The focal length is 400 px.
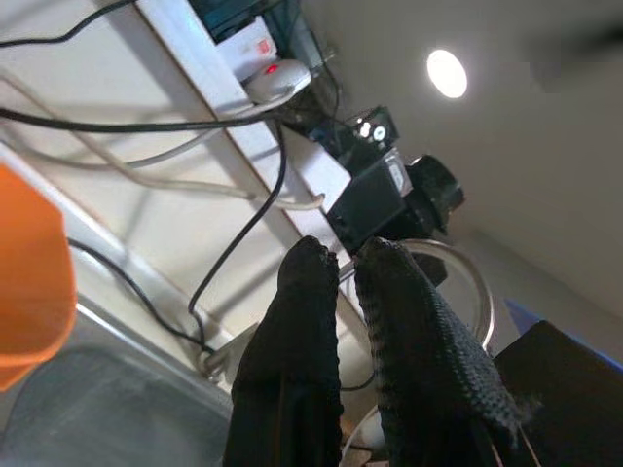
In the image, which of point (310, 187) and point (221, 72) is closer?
point (221, 72)

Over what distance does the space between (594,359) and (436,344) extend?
0.616 meters

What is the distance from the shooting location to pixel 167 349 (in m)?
0.443

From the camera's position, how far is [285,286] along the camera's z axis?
8.3 cm

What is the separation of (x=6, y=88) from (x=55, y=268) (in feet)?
0.516

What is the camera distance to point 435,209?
718mm

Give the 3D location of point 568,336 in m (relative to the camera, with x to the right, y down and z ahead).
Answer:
(0.377, 0.146, 0.577)

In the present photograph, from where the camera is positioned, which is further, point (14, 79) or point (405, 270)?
point (14, 79)

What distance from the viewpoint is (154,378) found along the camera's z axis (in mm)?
400

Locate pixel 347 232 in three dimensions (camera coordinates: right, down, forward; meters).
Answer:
(0.052, -0.009, 0.630)

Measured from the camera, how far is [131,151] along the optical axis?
1.240 feet

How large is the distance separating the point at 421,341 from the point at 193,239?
0.431 meters

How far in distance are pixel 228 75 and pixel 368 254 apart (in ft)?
1.072

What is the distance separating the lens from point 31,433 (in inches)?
13.30

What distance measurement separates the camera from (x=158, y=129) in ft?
0.999

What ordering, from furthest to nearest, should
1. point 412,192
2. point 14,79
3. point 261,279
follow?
point 412,192 > point 261,279 > point 14,79

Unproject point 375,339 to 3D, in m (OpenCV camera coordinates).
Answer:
(0.011, 0.019, 0.074)

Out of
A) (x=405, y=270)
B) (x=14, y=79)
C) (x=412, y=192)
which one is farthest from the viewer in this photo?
(x=412, y=192)

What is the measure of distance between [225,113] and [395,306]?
346 mm

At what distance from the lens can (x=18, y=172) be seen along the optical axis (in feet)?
1.128

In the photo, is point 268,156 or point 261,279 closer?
point 268,156

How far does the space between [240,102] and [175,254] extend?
0.647 ft

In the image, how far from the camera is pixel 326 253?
0.098 meters
